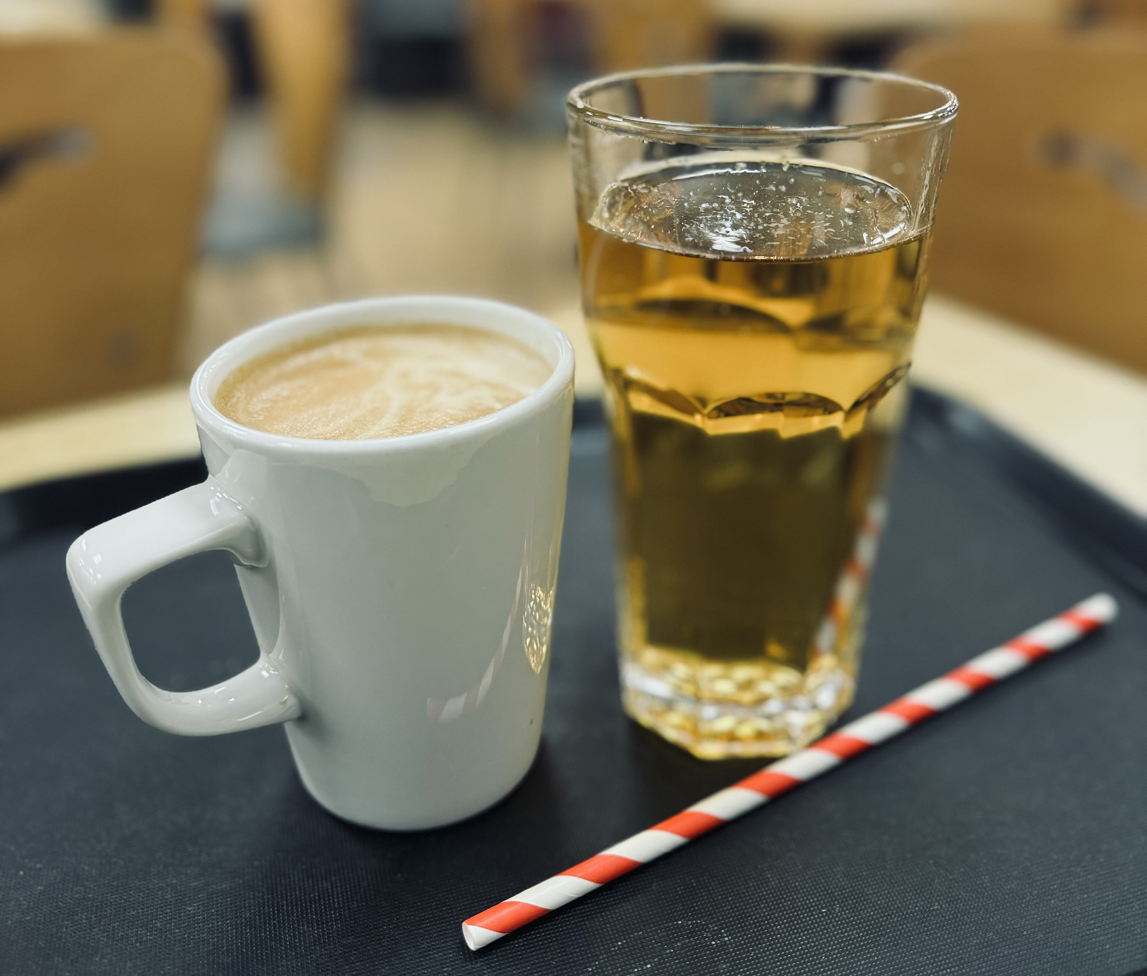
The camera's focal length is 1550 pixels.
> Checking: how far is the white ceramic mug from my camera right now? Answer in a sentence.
I'd estimate 31.7 centimeters.
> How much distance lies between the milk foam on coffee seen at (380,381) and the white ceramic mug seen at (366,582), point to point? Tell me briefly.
Estimated: 5.7 centimeters.
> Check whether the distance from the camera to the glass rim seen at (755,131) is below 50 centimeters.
yes
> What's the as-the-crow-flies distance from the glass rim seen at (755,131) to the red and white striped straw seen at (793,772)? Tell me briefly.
Straight line: 14.7 centimeters.
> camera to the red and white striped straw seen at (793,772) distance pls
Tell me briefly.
Close to 36.1 centimeters.
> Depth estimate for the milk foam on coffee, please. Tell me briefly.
Looks like 35.4 centimeters.
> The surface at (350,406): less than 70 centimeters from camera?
yes
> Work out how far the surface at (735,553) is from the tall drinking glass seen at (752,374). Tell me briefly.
~4.8 centimeters
